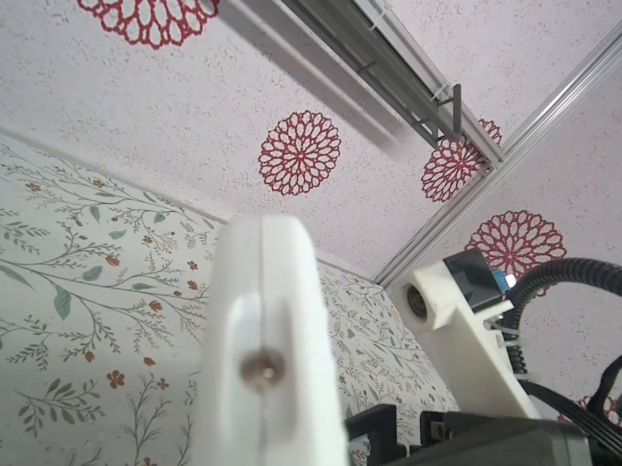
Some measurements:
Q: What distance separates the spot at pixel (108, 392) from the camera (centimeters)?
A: About 30.8 cm from the camera.
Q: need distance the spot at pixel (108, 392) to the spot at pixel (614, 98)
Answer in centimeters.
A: Around 102.6 cm.
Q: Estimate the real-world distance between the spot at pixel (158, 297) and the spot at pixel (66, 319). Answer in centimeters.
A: That's roughly 10.8 cm.
